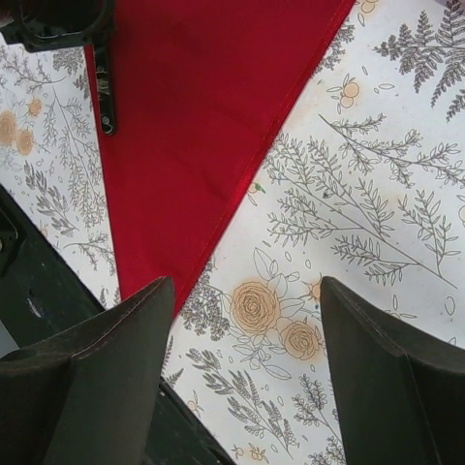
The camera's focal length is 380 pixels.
(1) In the approach direction, what's the distance between the fingertips and the cloth at (211, 73)?
Solution: ~20.5 centimeters
(2) If I wanted my jaws lined up with the cloth at (211, 73), how far would I slide sideways?
Solution: left 2.9 centimeters
